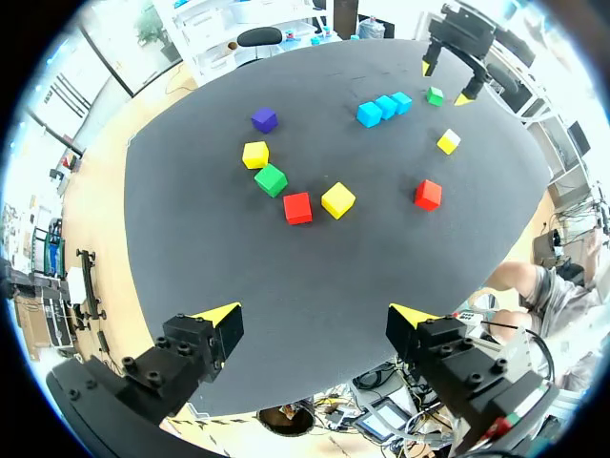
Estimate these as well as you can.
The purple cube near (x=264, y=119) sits 0.28 m from the camera.
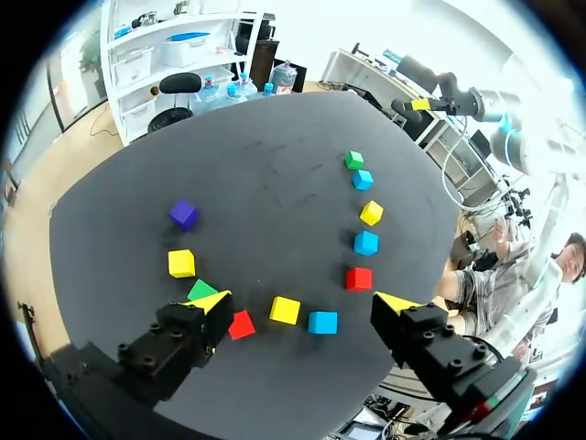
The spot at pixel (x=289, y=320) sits 0.22 m from the camera.
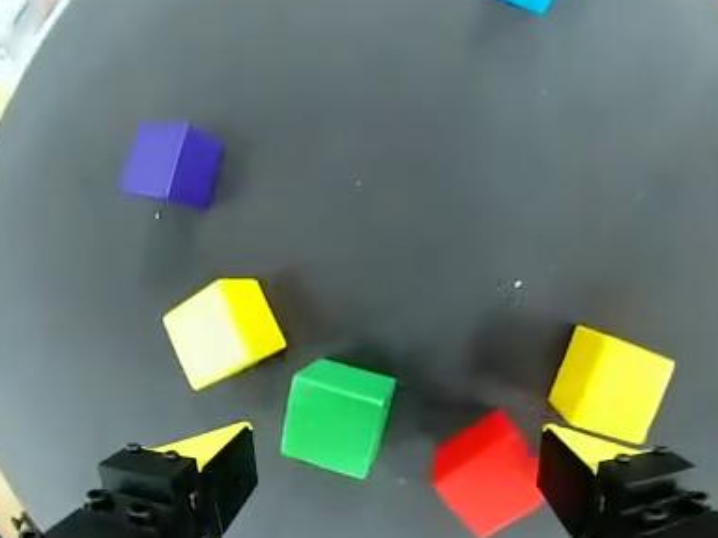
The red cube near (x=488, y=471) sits 0.11 m from the camera.
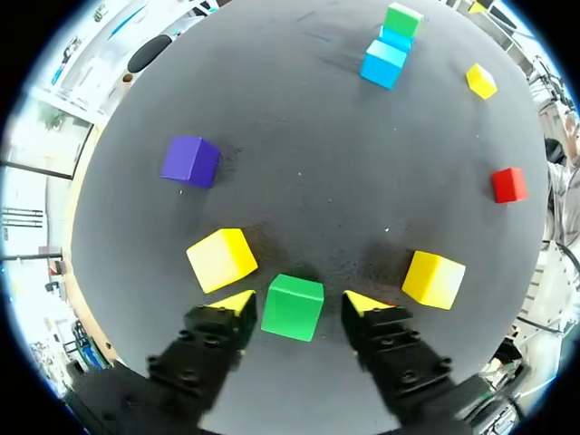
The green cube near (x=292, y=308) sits 0.09 m from the camera.
